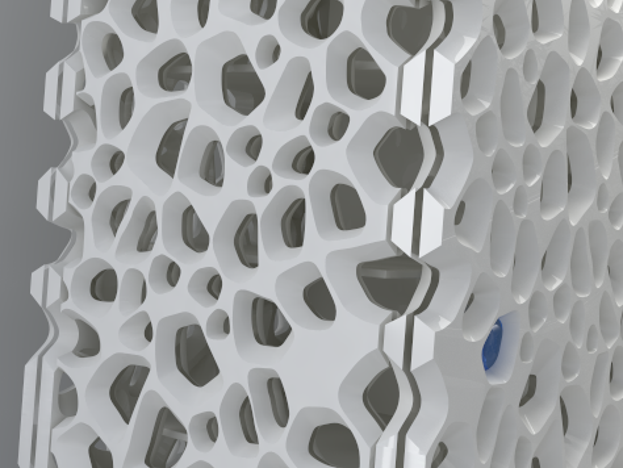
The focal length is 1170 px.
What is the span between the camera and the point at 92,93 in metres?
3.06

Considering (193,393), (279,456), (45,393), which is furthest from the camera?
(45,393)

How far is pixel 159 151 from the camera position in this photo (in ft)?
10.1

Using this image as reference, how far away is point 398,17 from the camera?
142 inches

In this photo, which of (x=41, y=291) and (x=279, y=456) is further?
(x=41, y=291)

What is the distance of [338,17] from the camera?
375cm

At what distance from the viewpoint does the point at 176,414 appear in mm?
2867

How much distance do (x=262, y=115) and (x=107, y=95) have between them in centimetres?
54

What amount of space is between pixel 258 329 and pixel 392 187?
509 mm

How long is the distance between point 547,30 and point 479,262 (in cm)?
65

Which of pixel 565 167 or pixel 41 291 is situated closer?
pixel 565 167

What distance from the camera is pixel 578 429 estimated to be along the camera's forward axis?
3209 mm

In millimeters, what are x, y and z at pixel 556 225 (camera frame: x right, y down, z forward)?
(596, -22, 2932)

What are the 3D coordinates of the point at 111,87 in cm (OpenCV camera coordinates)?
(-53, -39, 305)

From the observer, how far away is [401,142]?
3606mm

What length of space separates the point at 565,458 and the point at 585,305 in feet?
1.33

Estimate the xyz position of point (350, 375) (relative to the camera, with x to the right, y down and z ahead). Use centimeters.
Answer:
(8, 31, 259)

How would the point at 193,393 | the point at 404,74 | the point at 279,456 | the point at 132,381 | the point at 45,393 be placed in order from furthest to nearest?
the point at 132,381 > the point at 45,393 > the point at 193,393 > the point at 279,456 > the point at 404,74

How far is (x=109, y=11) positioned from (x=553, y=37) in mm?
1131

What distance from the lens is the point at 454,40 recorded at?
2.52 meters

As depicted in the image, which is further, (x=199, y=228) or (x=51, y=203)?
(x=199, y=228)

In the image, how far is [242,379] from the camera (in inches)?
108

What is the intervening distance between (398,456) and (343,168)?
637 mm
